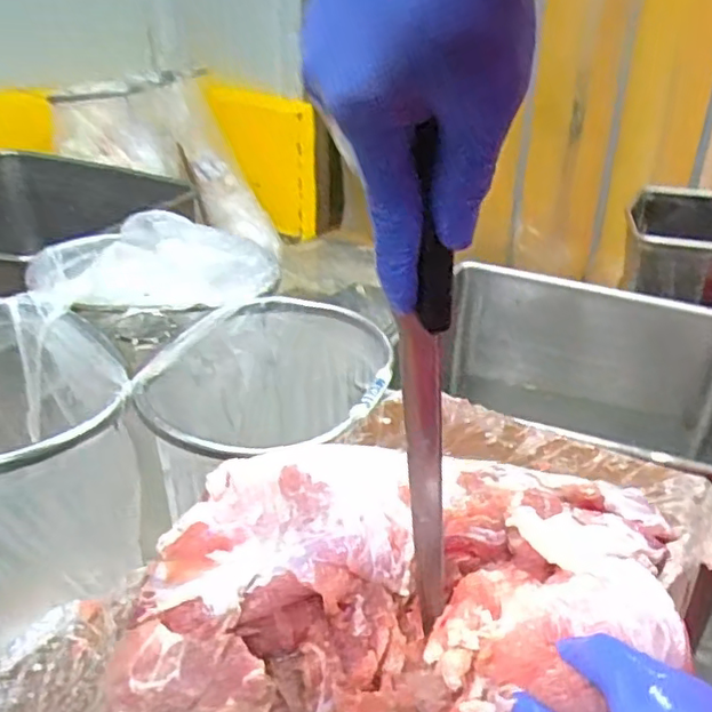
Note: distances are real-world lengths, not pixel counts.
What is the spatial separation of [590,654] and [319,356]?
0.82m

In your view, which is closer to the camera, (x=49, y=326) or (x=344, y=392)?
(x=49, y=326)

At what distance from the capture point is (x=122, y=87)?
2.48 metres

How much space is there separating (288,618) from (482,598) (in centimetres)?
10.6

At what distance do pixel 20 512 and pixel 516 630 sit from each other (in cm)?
66.6

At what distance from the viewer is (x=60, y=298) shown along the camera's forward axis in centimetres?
99.0

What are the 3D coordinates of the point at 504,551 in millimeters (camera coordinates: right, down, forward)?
(90, 118, 398)

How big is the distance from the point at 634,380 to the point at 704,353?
15.9 cm

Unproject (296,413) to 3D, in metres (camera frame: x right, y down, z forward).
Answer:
(-0.093, 0.100, 1.179)

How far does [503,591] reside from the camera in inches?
14.62

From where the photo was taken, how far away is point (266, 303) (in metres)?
1.04

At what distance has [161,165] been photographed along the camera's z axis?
2793 mm

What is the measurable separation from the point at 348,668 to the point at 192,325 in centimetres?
68.0

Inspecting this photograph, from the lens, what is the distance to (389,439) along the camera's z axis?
804 mm

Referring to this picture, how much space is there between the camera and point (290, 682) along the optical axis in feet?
1.19

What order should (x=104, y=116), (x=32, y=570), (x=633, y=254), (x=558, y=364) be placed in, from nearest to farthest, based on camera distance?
(x=32, y=570) < (x=558, y=364) < (x=633, y=254) < (x=104, y=116)

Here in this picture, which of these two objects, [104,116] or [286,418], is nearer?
[286,418]

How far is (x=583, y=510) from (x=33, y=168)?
186.6 centimetres

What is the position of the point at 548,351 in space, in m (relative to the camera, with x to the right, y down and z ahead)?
(0.442, -0.008, 1.543)

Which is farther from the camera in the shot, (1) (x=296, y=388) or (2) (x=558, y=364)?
(2) (x=558, y=364)

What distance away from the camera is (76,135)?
246.7 centimetres

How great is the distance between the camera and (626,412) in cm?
148.7

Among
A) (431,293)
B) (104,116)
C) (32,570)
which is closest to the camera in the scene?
(431,293)
